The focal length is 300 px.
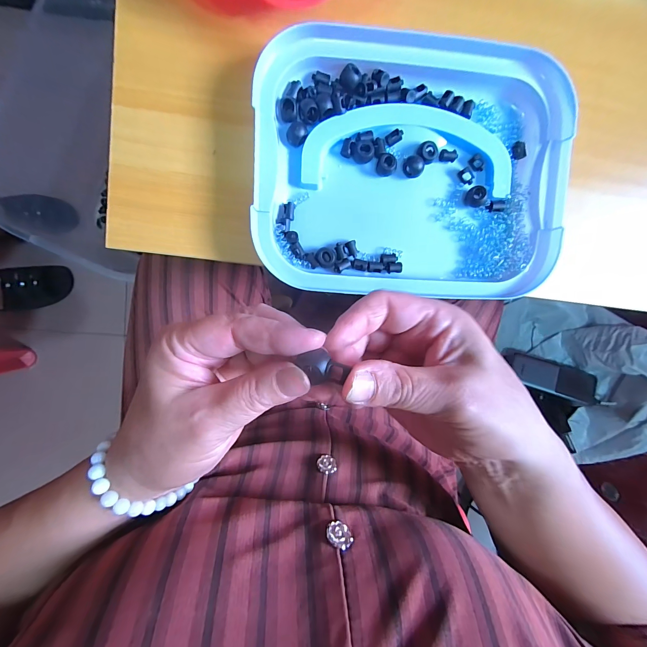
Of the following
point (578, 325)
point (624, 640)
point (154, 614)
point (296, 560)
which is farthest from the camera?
point (578, 325)

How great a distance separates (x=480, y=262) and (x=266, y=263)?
0.638 feet

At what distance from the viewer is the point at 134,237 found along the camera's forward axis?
0.265 meters

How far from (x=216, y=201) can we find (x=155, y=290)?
5.80 inches

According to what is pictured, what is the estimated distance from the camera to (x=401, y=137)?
0.858 feet

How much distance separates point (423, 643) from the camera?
0.453 feet

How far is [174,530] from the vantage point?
0.536 feet

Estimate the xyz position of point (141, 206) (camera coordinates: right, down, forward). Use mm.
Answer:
(-158, -102, 263)

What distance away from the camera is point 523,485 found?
0.175 metres

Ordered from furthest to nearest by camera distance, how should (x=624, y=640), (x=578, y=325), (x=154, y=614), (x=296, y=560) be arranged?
(x=578, y=325) → (x=624, y=640) → (x=296, y=560) → (x=154, y=614)

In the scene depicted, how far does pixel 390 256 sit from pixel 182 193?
0.626ft

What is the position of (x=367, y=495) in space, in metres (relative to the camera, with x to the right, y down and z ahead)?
(0.033, 0.129, 0.227)

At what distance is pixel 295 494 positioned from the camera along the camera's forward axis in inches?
8.64

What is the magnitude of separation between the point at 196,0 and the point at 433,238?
0.950ft

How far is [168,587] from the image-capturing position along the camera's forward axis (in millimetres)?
140

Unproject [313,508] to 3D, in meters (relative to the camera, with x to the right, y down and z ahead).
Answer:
(-0.006, 0.116, 0.189)

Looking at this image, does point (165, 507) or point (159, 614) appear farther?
point (165, 507)

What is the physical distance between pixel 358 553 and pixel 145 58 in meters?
0.401

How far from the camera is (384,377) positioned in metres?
0.140

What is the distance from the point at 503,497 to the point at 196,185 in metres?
0.328

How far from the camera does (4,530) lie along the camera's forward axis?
0.558ft

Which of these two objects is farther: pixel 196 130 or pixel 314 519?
pixel 196 130

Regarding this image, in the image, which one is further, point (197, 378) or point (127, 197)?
point (127, 197)
